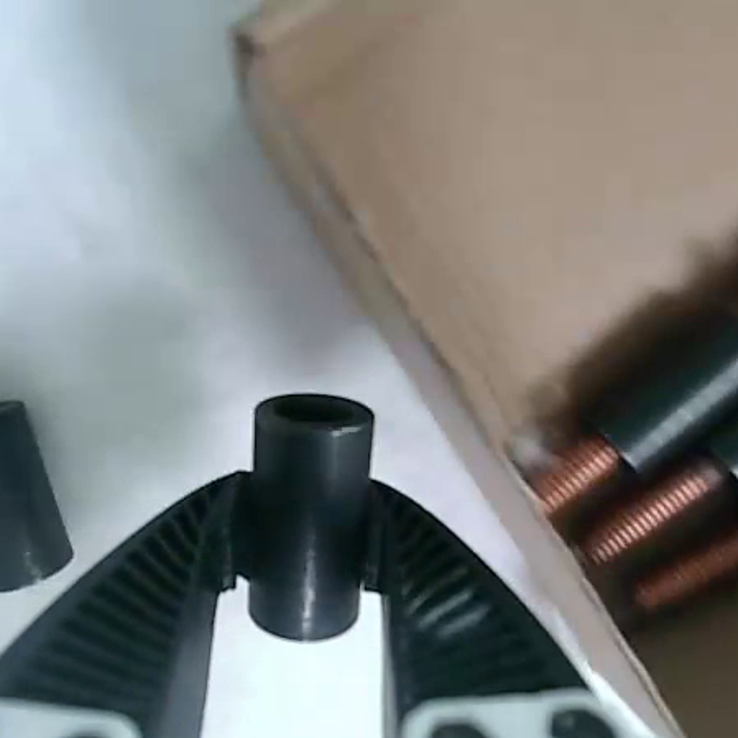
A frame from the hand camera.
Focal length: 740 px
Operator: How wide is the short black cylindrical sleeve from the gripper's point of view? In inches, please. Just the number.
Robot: 0.8
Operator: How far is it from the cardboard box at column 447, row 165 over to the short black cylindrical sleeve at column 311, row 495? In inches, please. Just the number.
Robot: 2.8
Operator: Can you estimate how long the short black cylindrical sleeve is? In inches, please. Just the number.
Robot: 1.7
